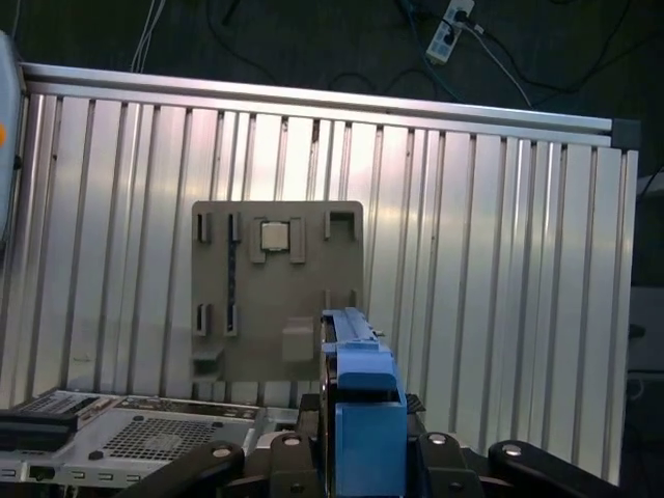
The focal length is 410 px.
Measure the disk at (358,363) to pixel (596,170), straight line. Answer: 0.540 meters
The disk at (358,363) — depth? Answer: 0.129 meters
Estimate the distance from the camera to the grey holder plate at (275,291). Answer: 0.499 meters
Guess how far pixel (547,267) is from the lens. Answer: 0.519 meters
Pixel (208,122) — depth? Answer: 0.512 meters
